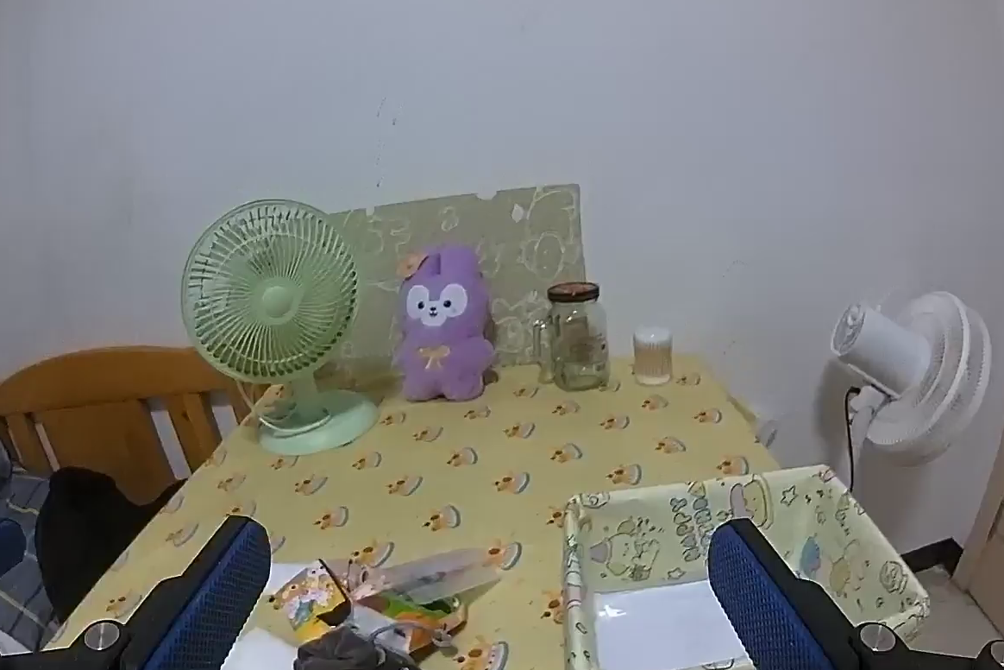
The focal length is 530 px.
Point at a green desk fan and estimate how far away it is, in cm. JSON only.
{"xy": [268, 288], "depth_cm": 54.0}
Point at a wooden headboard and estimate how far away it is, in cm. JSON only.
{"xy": [86, 397], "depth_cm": 89.5}
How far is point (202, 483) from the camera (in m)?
0.599
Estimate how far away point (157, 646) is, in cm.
6.6
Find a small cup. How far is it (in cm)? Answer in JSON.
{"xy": [652, 339], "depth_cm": 70.7}
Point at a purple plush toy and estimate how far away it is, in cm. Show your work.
Location: (446, 350)
Endpoints: (444, 245), (444, 396)
Span in pixels = 396 - 245 = 151 px
Real span: about 22.4 cm
Depth = focal length * real span / span in pixels = 530 * 22.4 / 151 = 78.6 cm
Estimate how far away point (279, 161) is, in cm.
75.5
